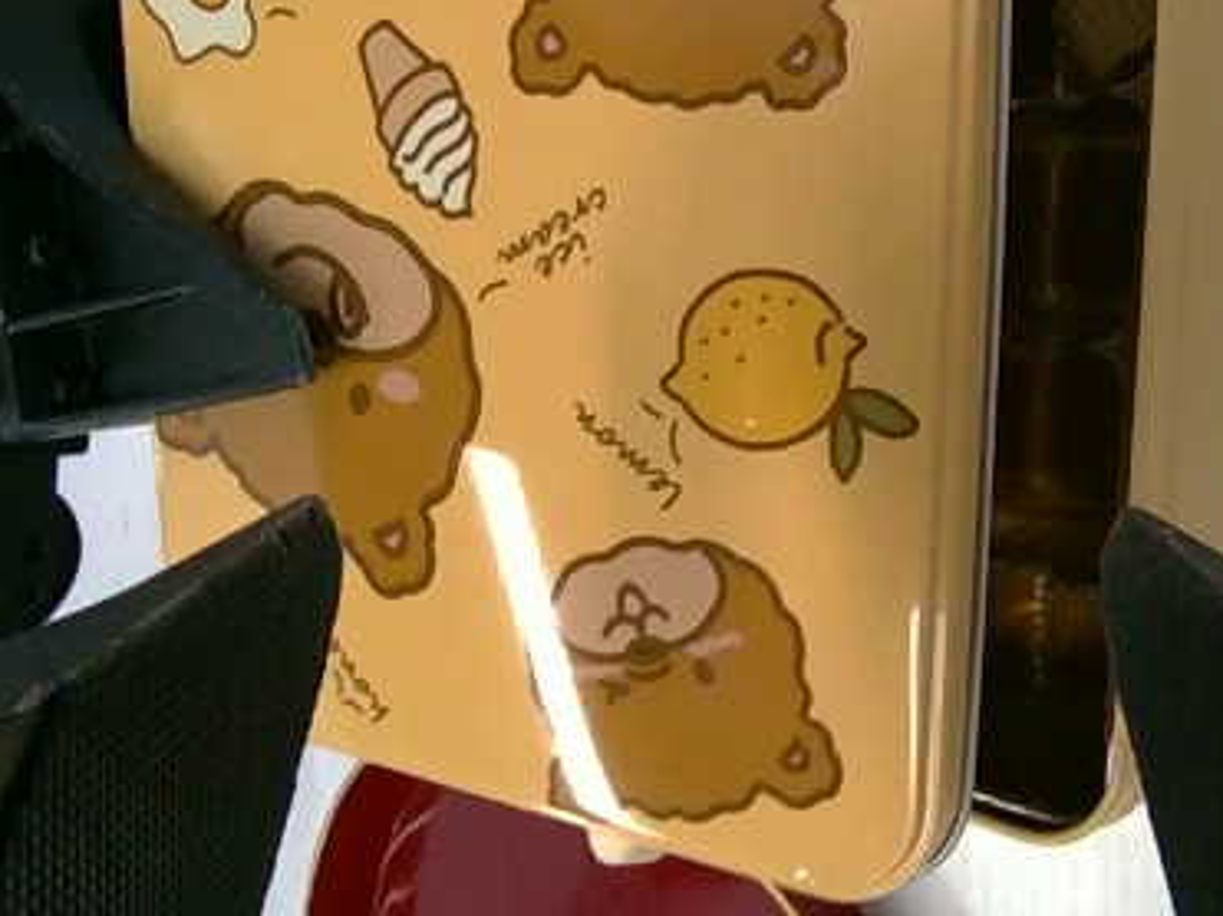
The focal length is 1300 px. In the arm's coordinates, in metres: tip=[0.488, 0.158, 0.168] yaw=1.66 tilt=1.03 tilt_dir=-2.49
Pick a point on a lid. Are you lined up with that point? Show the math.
Lid: at (591, 100)
Where the gripper would land if it went straight down: (940, 501)
Offset right in the image ≈ -0.056 m
Offset up in the image ≈ 0.060 m
Image right, in the arm's axes = (cos(yaw), sin(yaw)) = (cos(1.66), sin(1.66)) = (-0.089, 0.996)
Image up, in the arm's axes = (-sin(yaw), cos(yaw)) = (-0.996, -0.089)
Move = offset right × image right + offset up × image up = -0.056 × (-0.089, 0.996) + 0.060 × (-0.996, -0.089) = (-0.055, -0.061) m
New position = tip + move = (0.488, 0.158) + (-0.055, -0.061) = (0.433, 0.097) m
Length of the move = √((-0.055)² + (-0.061)²) = 0.082 m
Lined up (within 0.02 m)? 0.082 ≥ 0.02, so no
